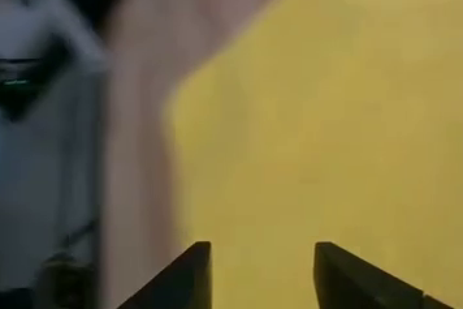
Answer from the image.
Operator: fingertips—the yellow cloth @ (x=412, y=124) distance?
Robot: Roughly 15.3 centimetres.
